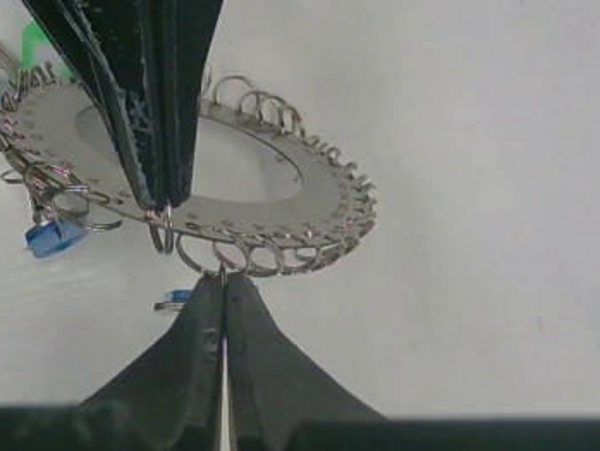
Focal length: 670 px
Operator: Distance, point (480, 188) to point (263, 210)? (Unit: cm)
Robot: 16.7 cm
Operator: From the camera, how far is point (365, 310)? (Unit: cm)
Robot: 31.5 cm
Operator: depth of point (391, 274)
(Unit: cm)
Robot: 32.2 cm
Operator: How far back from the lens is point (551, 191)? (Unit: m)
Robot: 0.357 m
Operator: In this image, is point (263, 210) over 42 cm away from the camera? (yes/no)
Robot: no
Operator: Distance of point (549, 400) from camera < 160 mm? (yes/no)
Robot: no
